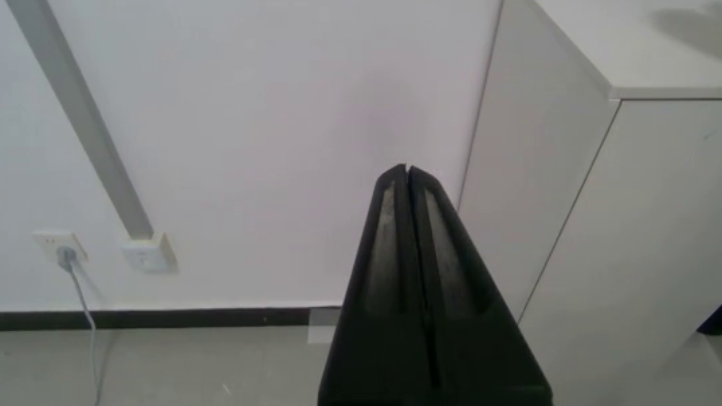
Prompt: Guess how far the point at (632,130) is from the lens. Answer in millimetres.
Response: Around 297 millimetres.

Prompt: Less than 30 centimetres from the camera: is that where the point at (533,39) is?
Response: No.

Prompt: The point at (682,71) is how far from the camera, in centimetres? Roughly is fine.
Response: Around 30 centimetres.

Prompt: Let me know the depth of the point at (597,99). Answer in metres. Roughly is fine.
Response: Around 0.31 metres.

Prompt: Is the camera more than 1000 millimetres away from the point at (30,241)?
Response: No.

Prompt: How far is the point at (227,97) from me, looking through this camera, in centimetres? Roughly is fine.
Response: Around 58 centimetres.

